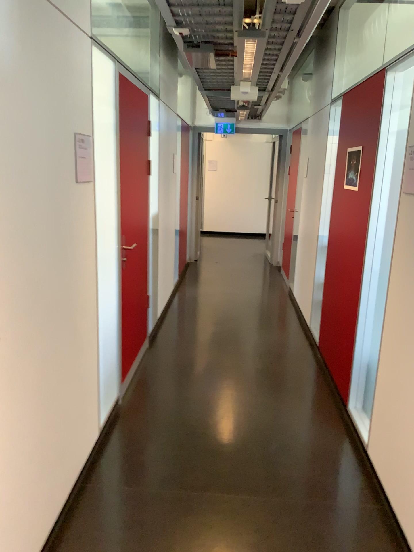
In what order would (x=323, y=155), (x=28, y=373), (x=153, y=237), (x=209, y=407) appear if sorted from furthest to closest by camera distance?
(x=323, y=155) > (x=153, y=237) > (x=209, y=407) > (x=28, y=373)

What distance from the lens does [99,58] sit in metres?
2.32

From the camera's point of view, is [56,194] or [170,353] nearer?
[56,194]

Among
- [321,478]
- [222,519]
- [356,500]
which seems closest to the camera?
[222,519]

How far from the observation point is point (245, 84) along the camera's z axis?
355 centimetres

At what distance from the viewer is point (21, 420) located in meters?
1.56

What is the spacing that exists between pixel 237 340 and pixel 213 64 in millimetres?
2379

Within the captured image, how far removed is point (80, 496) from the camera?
7.29 feet

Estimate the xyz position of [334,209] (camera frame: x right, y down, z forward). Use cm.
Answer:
(99, -47, 356)

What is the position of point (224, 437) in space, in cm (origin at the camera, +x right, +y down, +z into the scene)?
(11, 101, 275)

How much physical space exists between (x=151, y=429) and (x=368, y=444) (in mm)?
1264

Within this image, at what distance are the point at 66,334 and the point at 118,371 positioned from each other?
101 cm

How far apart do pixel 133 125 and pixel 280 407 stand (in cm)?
220

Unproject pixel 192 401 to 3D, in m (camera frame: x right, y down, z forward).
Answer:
(-0.10, 0.91, 3.17)

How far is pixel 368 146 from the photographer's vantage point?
2875 mm

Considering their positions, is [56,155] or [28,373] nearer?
[28,373]

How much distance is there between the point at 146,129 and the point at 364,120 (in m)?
1.64

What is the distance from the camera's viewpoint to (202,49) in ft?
9.73

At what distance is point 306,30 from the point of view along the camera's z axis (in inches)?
104

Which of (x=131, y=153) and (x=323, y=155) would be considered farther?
(x=323, y=155)

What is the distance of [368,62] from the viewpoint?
3.78 metres

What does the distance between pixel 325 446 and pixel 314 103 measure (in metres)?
3.49

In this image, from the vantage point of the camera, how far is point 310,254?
476 cm
